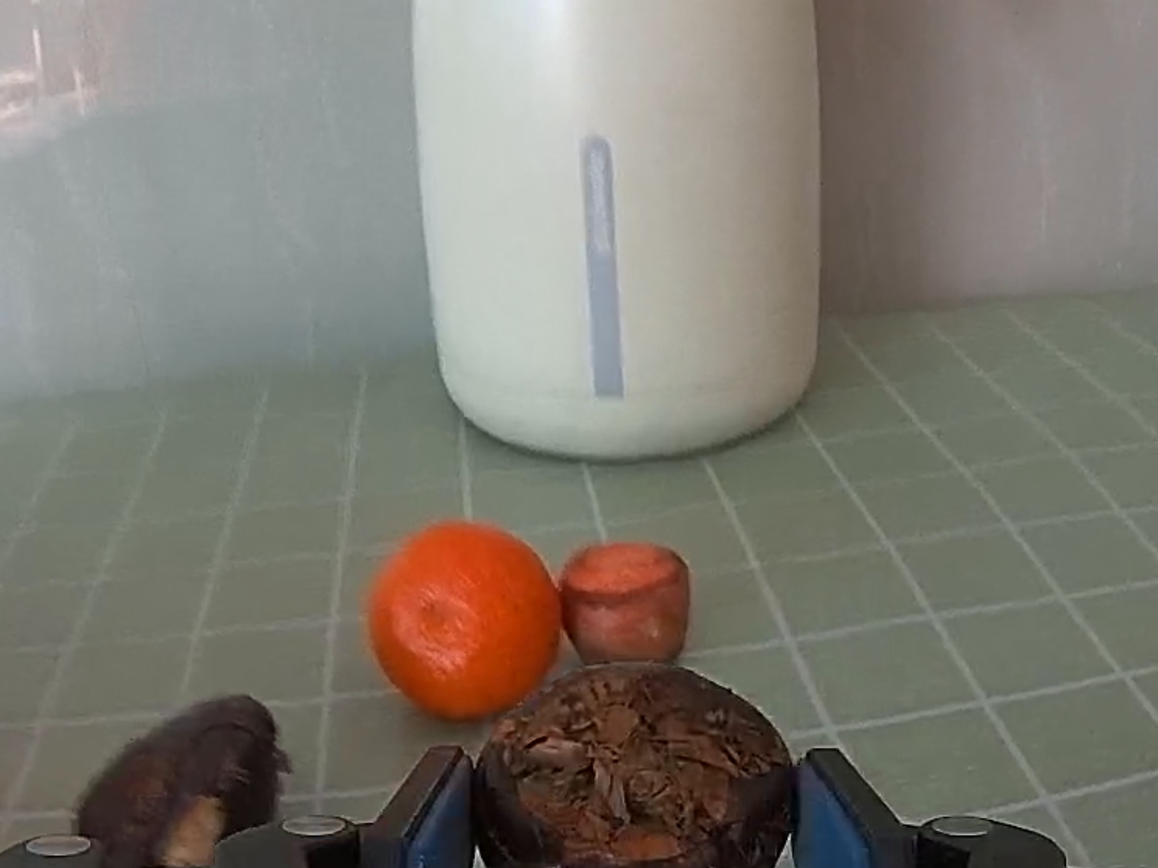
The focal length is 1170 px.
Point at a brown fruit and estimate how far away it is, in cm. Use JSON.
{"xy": [624, 598], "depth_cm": 24.5}
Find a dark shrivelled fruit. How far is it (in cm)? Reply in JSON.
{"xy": [634, 800], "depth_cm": 12.6}
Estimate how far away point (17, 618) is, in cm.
28.7
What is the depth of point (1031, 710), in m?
0.24
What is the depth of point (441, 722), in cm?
24.6
